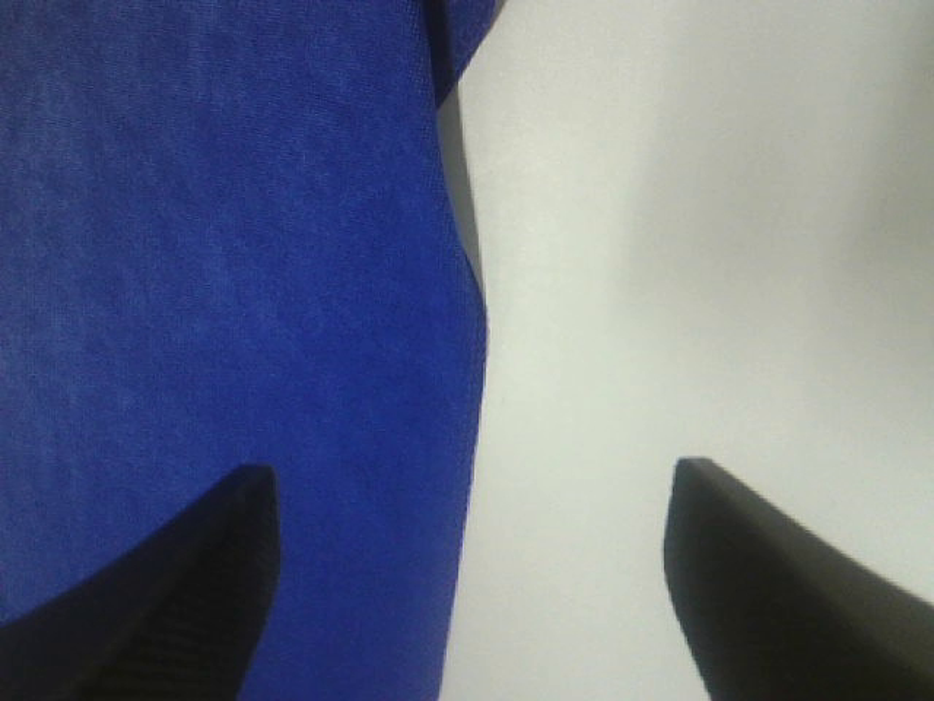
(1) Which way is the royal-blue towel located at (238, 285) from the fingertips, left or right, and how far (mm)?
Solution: 87 left
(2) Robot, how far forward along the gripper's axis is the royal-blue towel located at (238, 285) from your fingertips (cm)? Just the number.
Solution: 17.7
